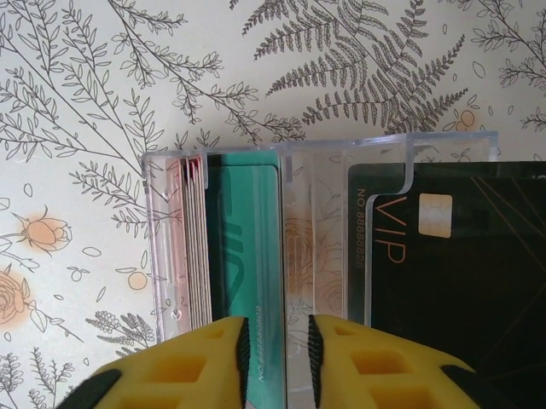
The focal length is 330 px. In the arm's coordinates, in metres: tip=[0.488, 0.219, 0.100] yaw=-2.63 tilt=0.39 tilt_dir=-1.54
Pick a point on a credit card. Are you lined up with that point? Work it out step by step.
Credit card: pixel (243, 209)
Where the gripper would land: (275, 322)
Error right in the image ≈ -0.007 m
Error up in the image ≈ 0.033 m
Image right, in the arm's axes = (cos(yaw), sin(yaw)) = (cos(-2.63), sin(-2.63)) = (-0.872, -0.490)
Image up, in the arm's axes = (-sin(yaw), cos(yaw)) = (0.490, -0.872)
Move = error right · image right + error up · image up = -0.007 · (-0.872, -0.490) + 0.033 · (0.490, -0.872) = (0.022, -0.025) m
Target = tip + move = (0.488, 0.219) + (0.022, -0.025) = (0.510, 0.194) m
Length of the move = √(0.022² + (-0.025)²) = 0.033 m
Lined up (within 0.02 m)? 0.033 ≥ 0.02, so no
